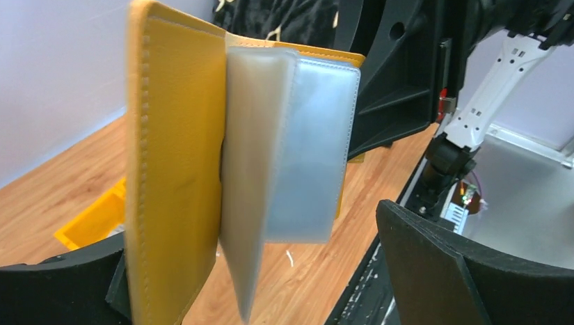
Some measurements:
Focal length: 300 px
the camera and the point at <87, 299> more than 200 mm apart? no
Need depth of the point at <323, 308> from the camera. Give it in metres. Roughly 0.500 m from the viewpoint.
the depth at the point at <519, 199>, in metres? Roughly 0.653 m.
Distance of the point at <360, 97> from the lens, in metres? I'd say 0.158 m.
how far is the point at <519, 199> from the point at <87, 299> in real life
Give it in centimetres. It comes to 81.3 cm.
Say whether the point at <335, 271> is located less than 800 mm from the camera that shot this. yes
